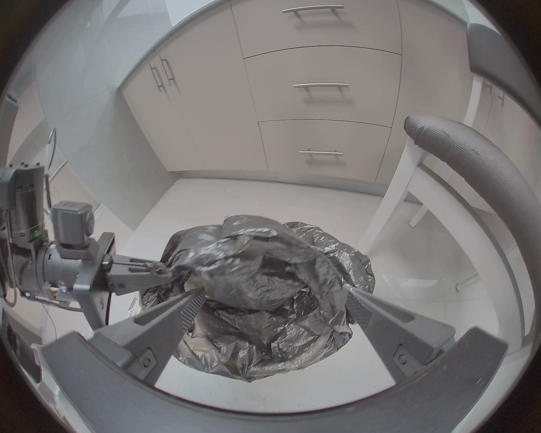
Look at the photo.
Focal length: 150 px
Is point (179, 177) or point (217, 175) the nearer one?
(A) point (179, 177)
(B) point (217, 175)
(B)
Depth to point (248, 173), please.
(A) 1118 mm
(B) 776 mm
(B)
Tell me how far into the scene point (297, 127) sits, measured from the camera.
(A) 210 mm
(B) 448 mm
(B)
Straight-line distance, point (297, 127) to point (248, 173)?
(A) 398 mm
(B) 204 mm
(A)
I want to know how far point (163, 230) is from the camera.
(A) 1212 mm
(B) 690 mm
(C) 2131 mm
(B)
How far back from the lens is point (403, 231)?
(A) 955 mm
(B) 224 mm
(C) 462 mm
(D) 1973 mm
(C)
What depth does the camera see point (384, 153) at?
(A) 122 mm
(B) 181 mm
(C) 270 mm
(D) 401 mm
(D)
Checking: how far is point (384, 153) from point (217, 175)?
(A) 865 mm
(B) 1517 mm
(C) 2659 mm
(A)
